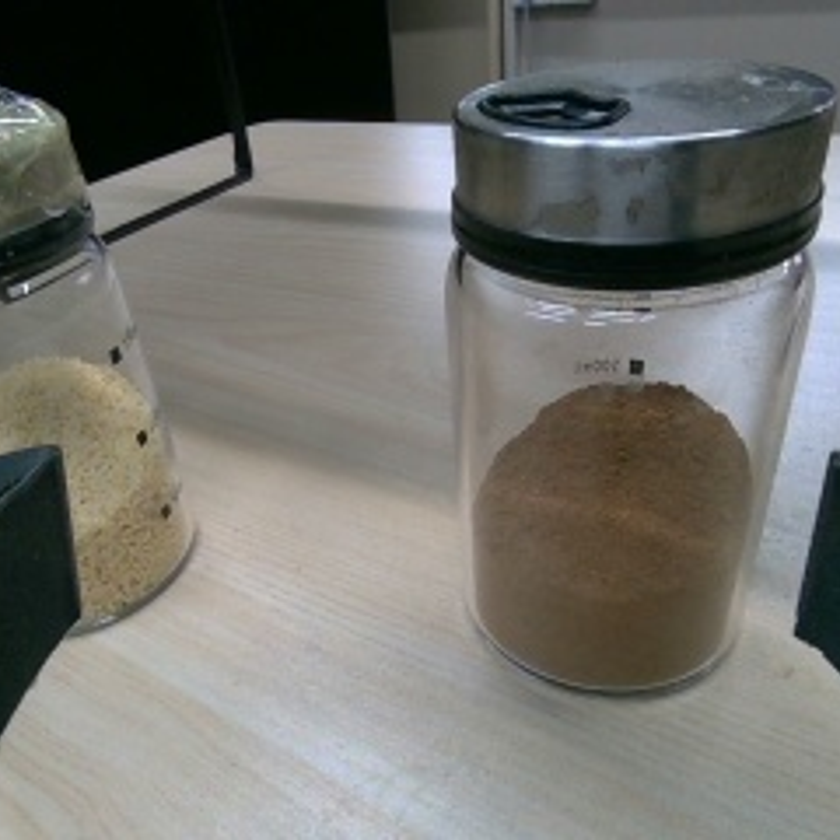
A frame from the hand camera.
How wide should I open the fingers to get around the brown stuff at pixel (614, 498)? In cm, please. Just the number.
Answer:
5
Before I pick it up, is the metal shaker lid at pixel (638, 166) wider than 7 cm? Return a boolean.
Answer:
False
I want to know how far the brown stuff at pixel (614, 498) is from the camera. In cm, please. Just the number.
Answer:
12
